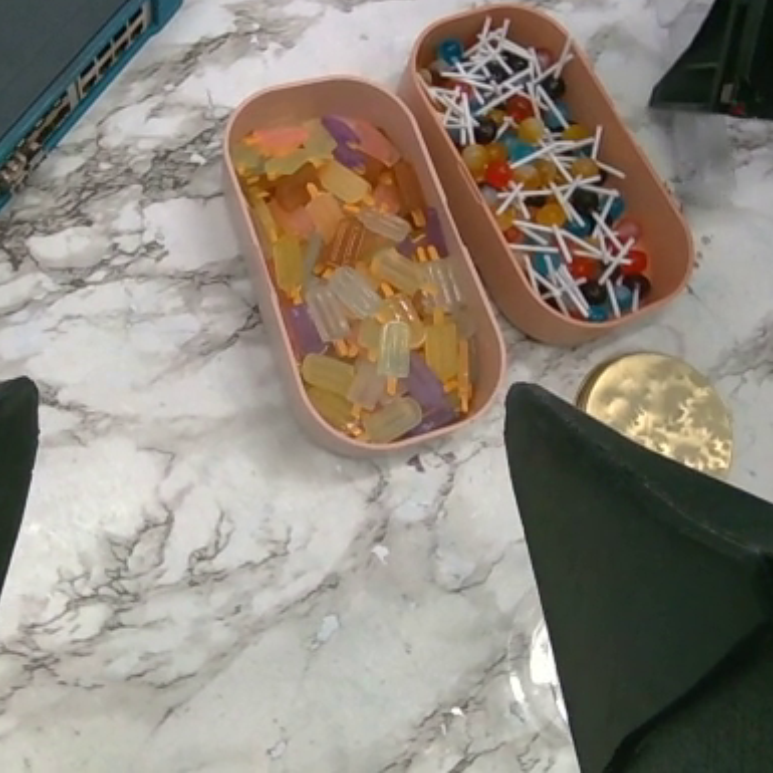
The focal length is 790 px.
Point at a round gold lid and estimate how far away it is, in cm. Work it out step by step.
Pixel: (649, 396)
Edge pixels: (595, 369), (731, 438)
Apparent size = sqrt((731 - 595)^2 + (438 - 369)^2) = 153 px
Actual size: about 8.0 cm
Depth = focal length * actual size / apparent size = 790 * 8.0 / 153 = 41.3 cm
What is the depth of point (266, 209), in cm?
39.0
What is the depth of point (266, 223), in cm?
38.9
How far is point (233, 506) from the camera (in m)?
0.37
